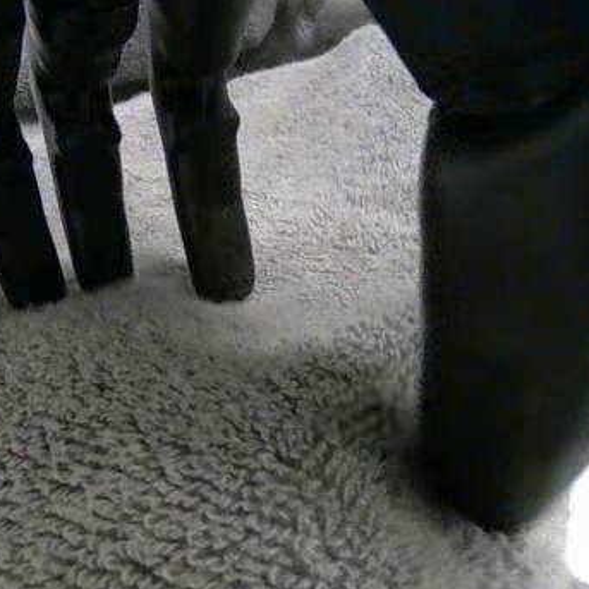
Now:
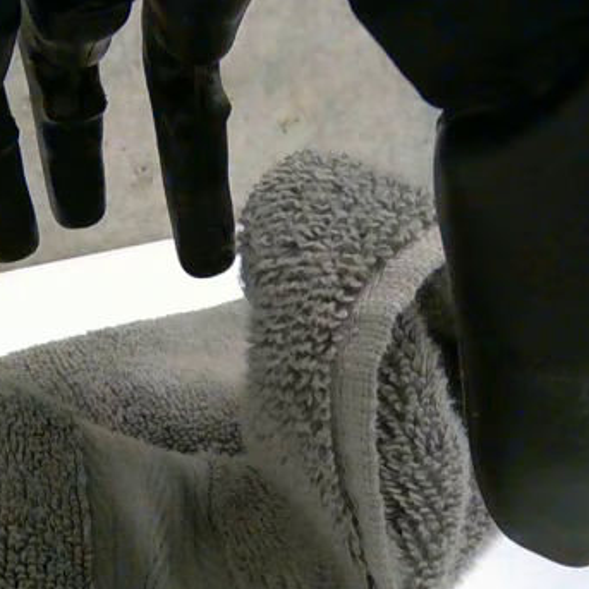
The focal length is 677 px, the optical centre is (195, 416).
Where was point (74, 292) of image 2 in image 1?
out of view
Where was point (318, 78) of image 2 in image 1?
out of view
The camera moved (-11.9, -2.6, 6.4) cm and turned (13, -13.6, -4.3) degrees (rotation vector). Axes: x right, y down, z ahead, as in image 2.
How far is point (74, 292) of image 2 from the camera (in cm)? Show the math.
Match in image 1: out of view, so can't triangulate
Depth: about 55.9 cm
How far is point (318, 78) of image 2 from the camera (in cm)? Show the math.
Match in image 1: out of view, so can't triangulate
Depth: about 80.9 cm
